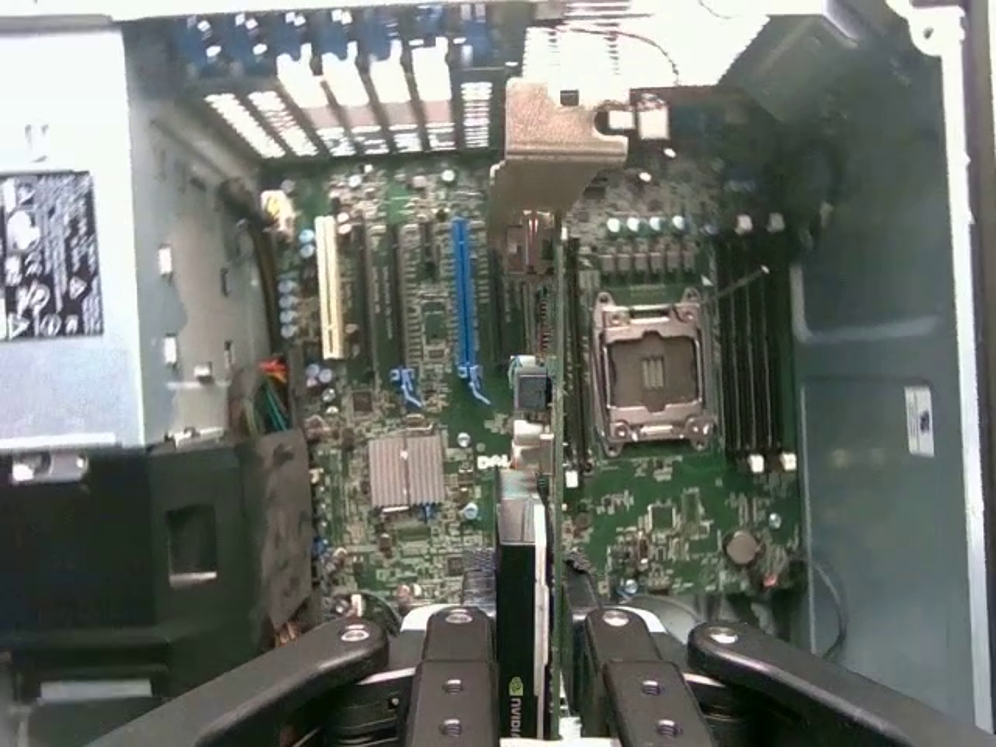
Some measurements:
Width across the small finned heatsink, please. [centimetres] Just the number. 4.4
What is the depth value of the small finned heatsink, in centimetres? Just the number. 37.7
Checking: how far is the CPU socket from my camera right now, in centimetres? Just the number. 38.4
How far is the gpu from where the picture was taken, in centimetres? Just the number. 12.4
